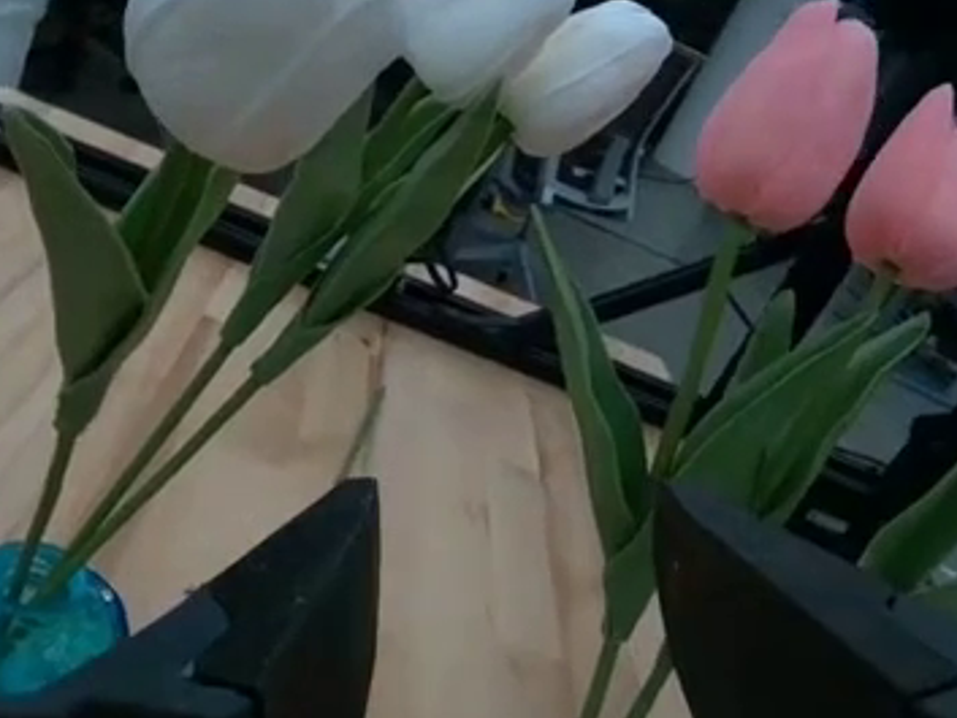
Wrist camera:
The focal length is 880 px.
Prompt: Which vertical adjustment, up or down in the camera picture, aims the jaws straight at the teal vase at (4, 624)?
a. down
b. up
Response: a

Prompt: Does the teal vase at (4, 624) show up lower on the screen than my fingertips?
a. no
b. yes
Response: b

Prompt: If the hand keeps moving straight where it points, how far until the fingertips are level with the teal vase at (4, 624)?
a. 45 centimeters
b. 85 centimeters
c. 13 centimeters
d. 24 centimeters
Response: c

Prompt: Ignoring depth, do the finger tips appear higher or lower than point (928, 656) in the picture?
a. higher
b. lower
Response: a

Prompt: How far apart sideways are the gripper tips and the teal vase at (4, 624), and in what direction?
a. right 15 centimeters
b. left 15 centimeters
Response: b

